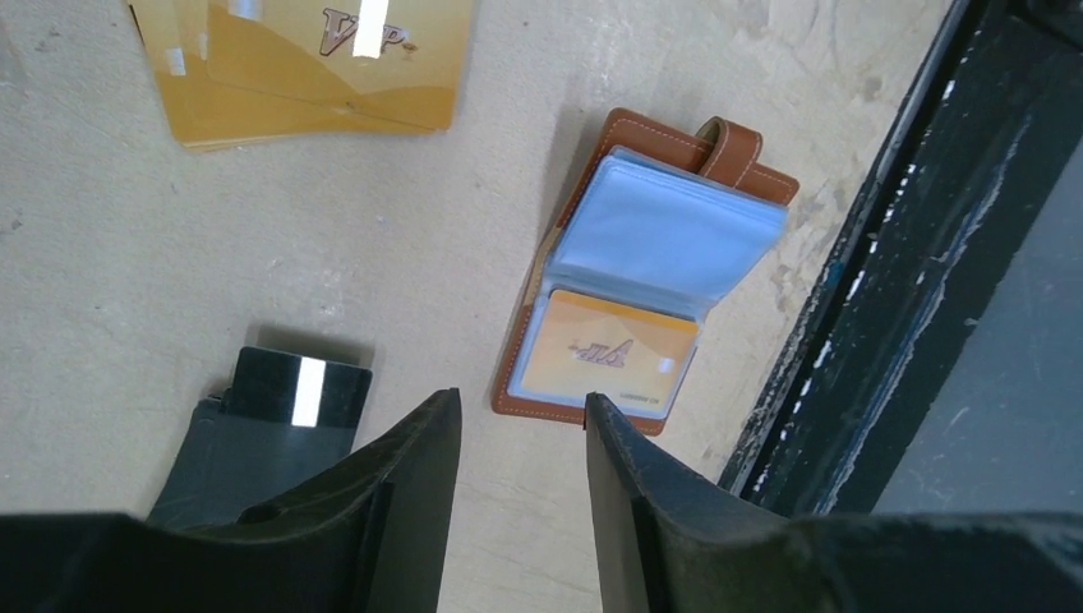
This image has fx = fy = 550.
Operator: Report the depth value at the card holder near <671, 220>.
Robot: 9.5 inches
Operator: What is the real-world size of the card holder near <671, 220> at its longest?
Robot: 6.4 inches
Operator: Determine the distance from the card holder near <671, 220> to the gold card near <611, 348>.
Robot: 2.8 inches
